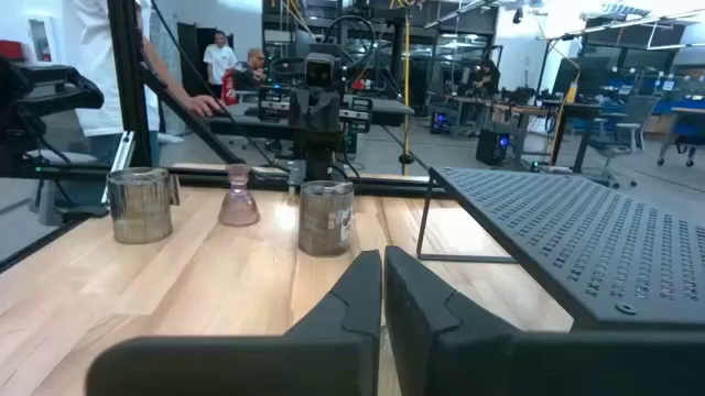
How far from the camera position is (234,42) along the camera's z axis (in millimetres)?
3788

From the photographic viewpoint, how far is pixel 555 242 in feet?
0.891

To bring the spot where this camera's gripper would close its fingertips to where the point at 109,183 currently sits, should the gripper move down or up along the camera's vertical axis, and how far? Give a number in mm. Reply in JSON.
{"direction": "up", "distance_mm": 41}

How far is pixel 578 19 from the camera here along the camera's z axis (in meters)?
3.813

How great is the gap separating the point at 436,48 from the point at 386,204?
4070 millimetres

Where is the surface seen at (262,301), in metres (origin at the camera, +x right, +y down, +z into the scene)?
(-0.097, 0.112, 0.392)

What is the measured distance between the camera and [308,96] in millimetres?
527

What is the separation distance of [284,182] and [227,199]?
0.577 ft

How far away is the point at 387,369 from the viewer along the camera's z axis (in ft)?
1.042

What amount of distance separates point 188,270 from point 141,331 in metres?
0.111

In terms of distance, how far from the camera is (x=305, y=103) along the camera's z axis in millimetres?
515

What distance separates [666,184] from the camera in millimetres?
3403

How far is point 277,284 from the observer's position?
16.77 inches

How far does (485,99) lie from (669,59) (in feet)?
6.767

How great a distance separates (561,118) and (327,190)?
3173 mm

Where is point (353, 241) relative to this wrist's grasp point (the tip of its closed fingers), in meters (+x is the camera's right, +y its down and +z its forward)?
(-0.008, 0.046, 0.440)

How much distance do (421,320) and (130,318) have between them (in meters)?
0.376

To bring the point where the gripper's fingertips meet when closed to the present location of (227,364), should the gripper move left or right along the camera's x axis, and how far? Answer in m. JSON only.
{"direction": "left", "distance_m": 0.023}

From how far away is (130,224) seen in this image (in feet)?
1.582

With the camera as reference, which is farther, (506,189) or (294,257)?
(294,257)

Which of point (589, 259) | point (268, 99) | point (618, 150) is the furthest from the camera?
point (618, 150)

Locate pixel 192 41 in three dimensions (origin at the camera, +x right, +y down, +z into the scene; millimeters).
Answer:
(-1675, -1670, 3734)

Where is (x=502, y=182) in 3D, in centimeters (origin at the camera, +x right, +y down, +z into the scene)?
(17.8, -2.1, 42.0)

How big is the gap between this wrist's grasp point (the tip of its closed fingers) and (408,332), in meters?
0.033

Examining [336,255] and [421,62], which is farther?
[421,62]

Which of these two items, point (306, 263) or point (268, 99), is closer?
point (306, 263)

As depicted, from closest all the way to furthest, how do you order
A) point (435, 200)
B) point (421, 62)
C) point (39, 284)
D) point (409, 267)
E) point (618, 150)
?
point (409, 267) < point (39, 284) < point (435, 200) < point (618, 150) < point (421, 62)
